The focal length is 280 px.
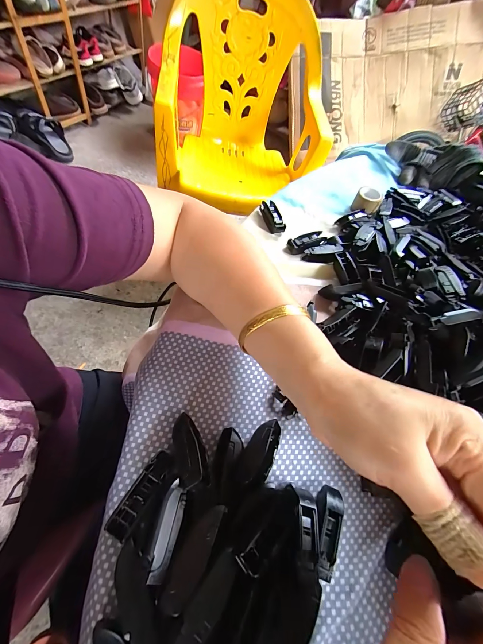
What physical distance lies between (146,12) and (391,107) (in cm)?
163.4

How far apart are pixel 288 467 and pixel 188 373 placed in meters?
0.11

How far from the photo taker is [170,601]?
0.15 meters

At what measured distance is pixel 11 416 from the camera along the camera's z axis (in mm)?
204

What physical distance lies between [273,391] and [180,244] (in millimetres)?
150

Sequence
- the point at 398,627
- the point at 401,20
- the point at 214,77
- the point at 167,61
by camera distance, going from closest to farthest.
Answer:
the point at 398,627 < the point at 167,61 < the point at 214,77 < the point at 401,20

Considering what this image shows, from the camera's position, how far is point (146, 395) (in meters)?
0.23

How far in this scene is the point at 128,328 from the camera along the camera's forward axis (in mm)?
1088

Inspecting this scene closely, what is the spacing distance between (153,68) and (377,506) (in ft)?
6.91

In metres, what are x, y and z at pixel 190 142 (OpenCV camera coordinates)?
(-0.212, -0.746, 1.177)

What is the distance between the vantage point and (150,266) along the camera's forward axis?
0.829ft

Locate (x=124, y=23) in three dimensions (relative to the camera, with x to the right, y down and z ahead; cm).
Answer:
(-77.8, -198.4, 188.5)

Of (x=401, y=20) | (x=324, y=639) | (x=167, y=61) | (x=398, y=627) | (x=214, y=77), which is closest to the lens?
(x=398, y=627)

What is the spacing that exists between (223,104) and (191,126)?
0.54 m

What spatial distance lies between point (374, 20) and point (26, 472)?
8.172ft

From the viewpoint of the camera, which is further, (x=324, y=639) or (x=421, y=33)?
(x=421, y=33)

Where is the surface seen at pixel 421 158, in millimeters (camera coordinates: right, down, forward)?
(282, -256, 444)

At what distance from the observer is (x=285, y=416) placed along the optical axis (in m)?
0.24

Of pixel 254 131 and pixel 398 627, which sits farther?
pixel 254 131

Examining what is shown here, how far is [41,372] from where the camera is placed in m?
0.26

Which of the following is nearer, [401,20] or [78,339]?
[78,339]

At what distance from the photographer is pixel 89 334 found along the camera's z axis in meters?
1.06

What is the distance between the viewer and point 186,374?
0.798 feet
